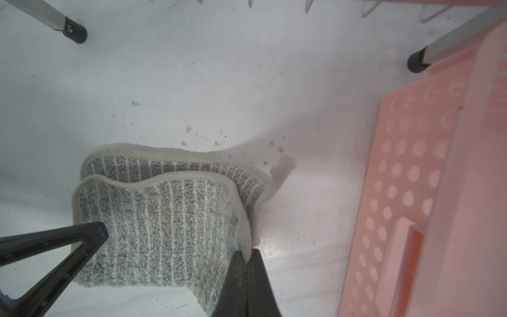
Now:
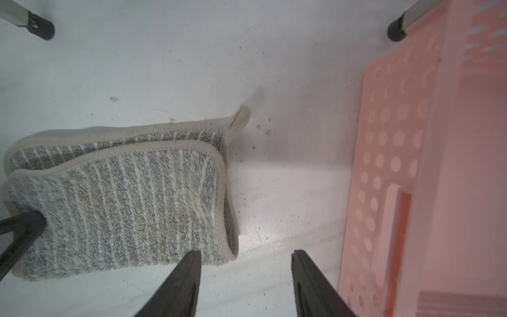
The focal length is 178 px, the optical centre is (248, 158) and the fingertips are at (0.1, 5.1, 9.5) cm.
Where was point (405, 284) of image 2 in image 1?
out of view
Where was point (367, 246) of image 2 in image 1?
[372, 275]
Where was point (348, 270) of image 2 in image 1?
[350, 296]
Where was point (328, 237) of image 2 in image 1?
[333, 260]
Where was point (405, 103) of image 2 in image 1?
[423, 140]
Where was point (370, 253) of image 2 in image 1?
[376, 283]
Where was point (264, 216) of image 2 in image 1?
[270, 231]
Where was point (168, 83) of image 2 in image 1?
[188, 94]
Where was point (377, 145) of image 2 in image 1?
[390, 175]
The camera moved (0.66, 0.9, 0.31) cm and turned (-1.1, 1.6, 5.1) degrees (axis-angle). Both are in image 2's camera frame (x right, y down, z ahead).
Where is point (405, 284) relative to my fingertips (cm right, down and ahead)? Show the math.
Same point in image 1: out of view, so can't triangulate
Depth: about 9.6 cm
Right of the camera: about 8.5 cm
Down from the camera: about 6.4 cm
From the fingertips = (right, down, depth) - fingertips = (8.5, 6.4, 9.6) - (0.1, 5.1, 9.5) = (8.4, 1.3, 0.1) cm
Between the fingers? no
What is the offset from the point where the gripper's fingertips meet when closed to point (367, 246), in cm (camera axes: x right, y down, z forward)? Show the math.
Same point in image 1: (372, 275)
Lens distortion: small, but non-square pixels can throw off triangulation
Depth: about 14.2 cm
Right of the camera: about 9.5 cm
Down from the camera: about 6.5 cm
From the fingertips = (right, down, depth) - fingertips = (9.5, 6.5, 14.2) - (0.1, 5.1, 9.5) = (9.4, 1.4, 4.7) cm
Between the fingers? no
